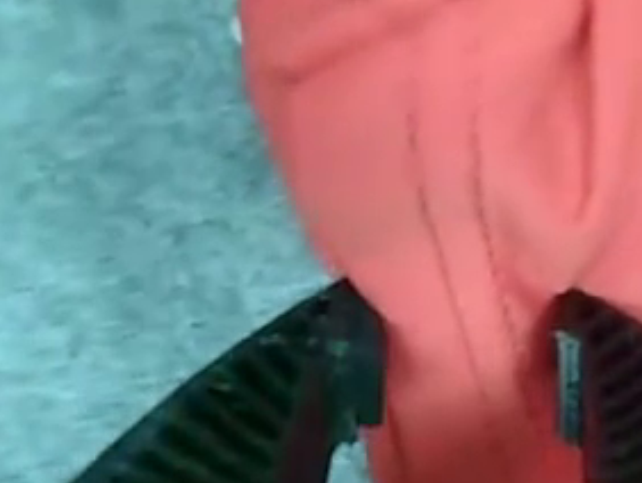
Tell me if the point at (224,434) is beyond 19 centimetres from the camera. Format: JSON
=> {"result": false}
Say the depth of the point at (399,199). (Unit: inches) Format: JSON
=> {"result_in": 4.2}
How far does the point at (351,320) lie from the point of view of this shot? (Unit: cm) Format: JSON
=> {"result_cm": 11.4}
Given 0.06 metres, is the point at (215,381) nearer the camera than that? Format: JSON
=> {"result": false}
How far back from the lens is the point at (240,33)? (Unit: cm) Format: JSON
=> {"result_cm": 10.2}
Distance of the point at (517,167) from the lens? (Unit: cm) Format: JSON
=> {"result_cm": 10.3}
